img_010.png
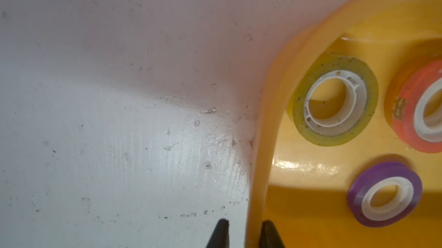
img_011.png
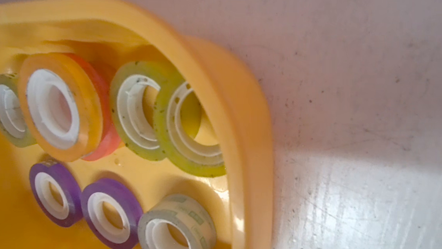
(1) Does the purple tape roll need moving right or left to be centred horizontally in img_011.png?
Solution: right
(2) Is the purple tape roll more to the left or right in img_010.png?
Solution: right
